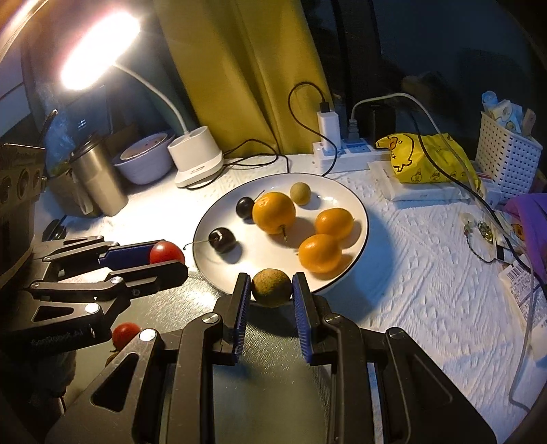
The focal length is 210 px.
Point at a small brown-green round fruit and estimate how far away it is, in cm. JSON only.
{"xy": [271, 288], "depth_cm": 11.3}
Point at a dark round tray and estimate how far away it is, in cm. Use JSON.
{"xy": [267, 386], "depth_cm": 11.9}
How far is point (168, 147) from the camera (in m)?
0.365
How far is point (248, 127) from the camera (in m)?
0.367
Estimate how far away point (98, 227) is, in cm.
32.9
